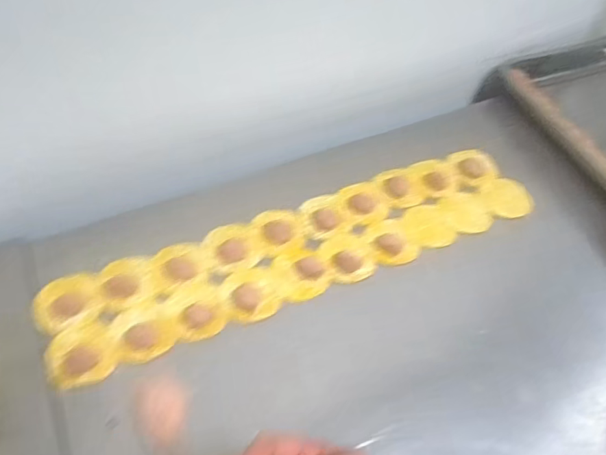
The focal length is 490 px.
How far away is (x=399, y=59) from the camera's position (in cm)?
98.4

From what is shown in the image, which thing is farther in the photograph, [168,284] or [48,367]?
[168,284]

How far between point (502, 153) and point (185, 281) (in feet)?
2.16

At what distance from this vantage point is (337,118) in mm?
1045

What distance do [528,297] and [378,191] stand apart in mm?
265

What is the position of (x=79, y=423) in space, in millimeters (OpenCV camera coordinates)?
(-255, 223, 554)

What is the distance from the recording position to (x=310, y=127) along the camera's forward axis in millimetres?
1047

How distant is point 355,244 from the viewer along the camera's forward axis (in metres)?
0.71

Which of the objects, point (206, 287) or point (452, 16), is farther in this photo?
point (452, 16)

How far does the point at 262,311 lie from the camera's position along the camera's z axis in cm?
65.2

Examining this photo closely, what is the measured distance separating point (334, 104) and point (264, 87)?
0.15m

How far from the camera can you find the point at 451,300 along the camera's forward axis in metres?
0.66

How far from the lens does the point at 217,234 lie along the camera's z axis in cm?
71.2

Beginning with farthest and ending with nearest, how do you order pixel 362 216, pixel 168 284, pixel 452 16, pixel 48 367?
pixel 452 16
pixel 362 216
pixel 168 284
pixel 48 367

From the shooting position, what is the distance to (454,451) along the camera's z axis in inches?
23.72

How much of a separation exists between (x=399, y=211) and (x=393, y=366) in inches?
9.39

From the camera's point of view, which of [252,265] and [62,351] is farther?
[252,265]

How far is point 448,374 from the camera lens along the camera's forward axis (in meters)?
0.64

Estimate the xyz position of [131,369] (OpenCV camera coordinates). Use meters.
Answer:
(-0.209, 0.172, 0.591)

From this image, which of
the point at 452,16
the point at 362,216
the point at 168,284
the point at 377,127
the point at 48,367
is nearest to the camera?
the point at 48,367

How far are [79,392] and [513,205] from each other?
2.212 ft

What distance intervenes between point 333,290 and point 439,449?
239 mm

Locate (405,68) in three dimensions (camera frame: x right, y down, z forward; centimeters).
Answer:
(20.8, -32.4, 98.7)
